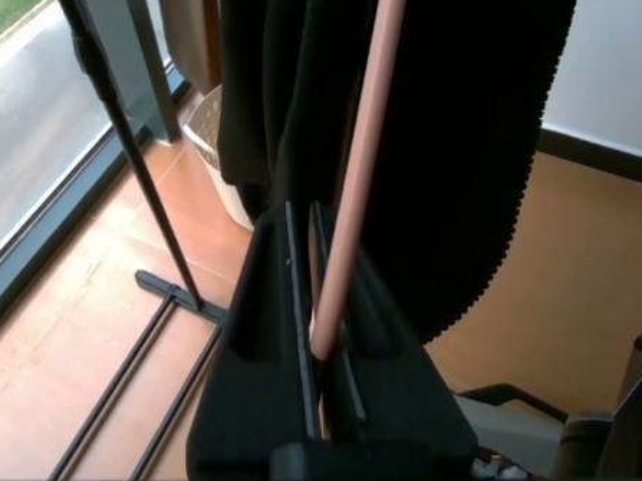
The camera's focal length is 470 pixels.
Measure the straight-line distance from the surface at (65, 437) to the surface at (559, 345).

1.22 m

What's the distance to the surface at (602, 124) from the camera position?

1.44 m

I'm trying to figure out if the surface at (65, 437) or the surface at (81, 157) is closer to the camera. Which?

the surface at (65, 437)

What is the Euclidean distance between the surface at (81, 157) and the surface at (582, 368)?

1.48 m

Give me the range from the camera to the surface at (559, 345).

1.23 m

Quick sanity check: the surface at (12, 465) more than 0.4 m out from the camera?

yes

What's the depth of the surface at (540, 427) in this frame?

0.85 m

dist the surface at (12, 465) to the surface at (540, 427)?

1.10 m

